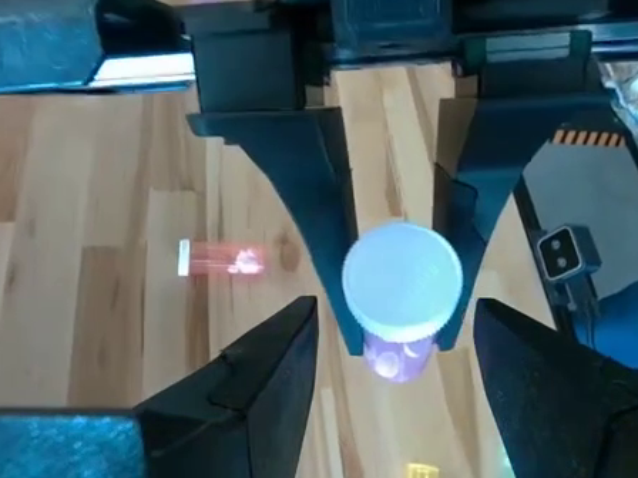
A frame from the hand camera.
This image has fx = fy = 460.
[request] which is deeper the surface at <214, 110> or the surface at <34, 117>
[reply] The surface at <34, 117>.
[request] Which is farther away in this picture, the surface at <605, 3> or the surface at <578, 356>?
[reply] The surface at <605, 3>.
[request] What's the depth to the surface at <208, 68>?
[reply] Around 0.117 m.
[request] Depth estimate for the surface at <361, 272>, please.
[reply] Around 0.099 m.
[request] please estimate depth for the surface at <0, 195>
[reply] Around 0.355 m.
